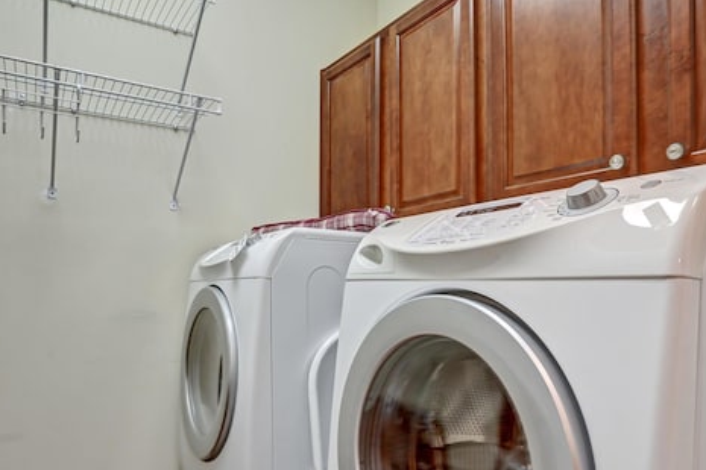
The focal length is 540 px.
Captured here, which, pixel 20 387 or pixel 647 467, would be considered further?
pixel 20 387

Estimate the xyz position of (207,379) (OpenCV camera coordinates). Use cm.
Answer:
(-48, 48, 178)

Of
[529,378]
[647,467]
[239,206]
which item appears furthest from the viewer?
[239,206]

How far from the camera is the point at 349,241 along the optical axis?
5.19ft

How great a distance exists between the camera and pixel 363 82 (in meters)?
2.04

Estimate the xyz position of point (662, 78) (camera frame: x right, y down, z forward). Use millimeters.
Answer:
(636, -322, 1125)

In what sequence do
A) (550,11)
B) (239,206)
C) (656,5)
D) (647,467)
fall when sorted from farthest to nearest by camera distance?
1. (239,206)
2. (550,11)
3. (656,5)
4. (647,467)

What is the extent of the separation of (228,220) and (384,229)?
106 centimetres

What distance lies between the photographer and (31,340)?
170 centimetres

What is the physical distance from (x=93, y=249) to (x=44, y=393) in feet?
1.58

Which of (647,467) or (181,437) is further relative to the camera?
(181,437)

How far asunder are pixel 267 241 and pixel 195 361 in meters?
0.63

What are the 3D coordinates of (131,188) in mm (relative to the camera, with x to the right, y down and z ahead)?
(-783, -163, 1916)

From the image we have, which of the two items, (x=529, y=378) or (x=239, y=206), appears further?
(x=239, y=206)

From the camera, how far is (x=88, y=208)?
1.83 m

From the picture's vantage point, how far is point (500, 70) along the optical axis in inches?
57.6

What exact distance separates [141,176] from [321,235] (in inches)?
31.9

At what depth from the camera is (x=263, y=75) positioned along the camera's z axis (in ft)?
7.26

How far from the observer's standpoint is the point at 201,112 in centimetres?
177

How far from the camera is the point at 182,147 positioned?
203 centimetres

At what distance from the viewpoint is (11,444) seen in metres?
1.65

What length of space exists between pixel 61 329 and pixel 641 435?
170 centimetres

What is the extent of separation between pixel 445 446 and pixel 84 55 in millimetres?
1699
